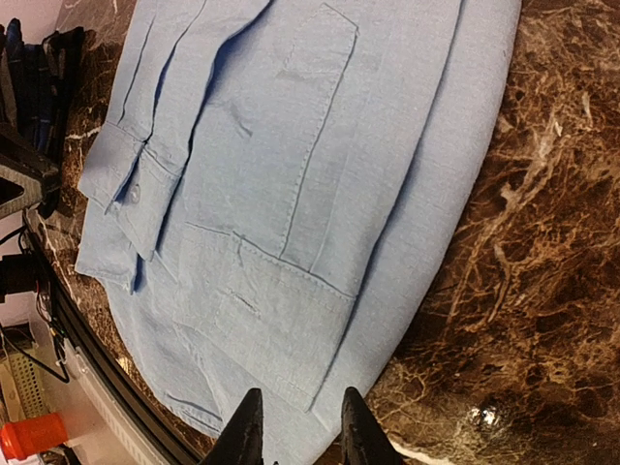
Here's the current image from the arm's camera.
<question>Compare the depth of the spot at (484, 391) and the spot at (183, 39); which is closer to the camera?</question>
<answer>The spot at (484, 391).</answer>
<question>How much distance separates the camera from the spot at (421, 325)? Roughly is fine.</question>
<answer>Roughly 11 centimeters.</answer>
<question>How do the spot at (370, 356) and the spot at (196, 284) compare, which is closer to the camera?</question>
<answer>The spot at (370, 356).</answer>
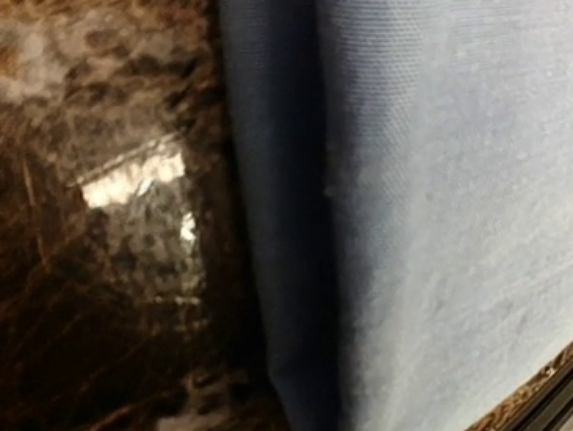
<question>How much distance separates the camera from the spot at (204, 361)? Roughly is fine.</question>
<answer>Roughly 7 centimeters.</answer>
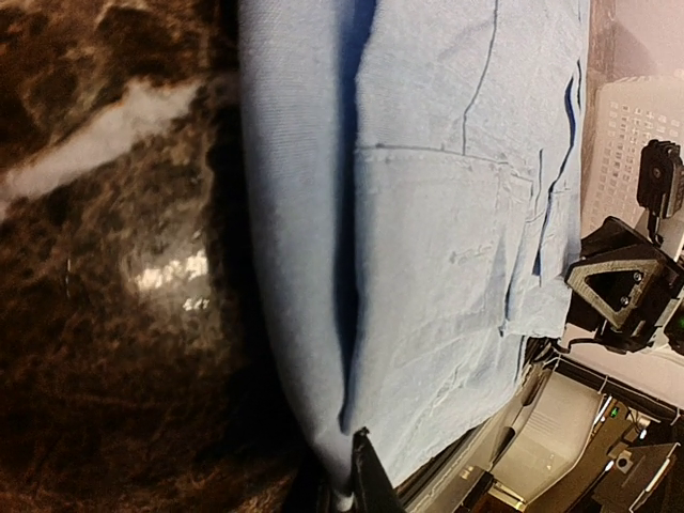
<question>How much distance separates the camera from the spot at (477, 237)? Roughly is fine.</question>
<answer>Roughly 12 centimeters.</answer>
